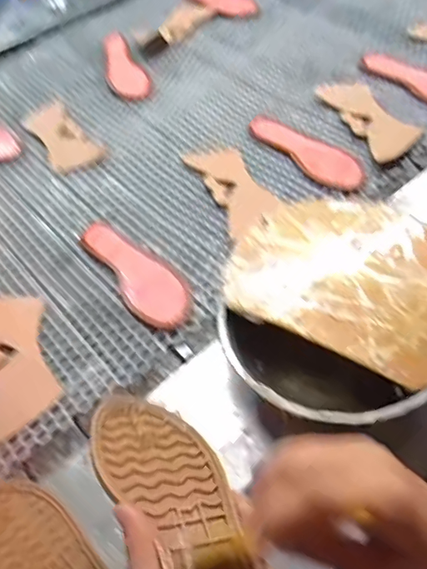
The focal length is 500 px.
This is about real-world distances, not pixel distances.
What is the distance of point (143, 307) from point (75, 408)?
0.146 metres

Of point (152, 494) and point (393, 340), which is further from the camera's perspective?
point (393, 340)

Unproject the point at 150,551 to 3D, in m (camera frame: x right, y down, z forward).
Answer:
(-0.037, 0.159, 0.293)

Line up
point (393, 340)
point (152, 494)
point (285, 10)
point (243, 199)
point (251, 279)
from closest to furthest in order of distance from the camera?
point (152, 494) → point (393, 340) → point (251, 279) → point (243, 199) → point (285, 10)

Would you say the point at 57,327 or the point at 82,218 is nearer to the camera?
the point at 57,327

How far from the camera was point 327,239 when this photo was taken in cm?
53.5

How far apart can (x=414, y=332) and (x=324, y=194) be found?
31.2 centimetres

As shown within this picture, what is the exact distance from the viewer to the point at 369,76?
0.879 m

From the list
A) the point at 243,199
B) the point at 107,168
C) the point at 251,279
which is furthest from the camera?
the point at 107,168

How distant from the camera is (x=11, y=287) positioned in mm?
672

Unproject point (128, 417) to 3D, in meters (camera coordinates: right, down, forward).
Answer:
(-0.068, 0.106, 0.396)

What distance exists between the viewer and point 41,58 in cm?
103.4

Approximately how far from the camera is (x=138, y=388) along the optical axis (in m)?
0.557

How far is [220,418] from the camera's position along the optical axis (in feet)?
1.641

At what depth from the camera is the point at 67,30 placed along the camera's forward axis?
1108 mm

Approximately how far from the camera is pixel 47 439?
1.715ft

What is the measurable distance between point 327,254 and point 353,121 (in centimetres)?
38.0

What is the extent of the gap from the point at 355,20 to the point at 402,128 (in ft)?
1.241

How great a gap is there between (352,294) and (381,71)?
56.1 centimetres

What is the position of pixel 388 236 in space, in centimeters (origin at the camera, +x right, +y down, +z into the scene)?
(18.4, -5.0, 53.6)

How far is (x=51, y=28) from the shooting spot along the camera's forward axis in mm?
1097

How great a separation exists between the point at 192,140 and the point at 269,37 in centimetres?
35.1
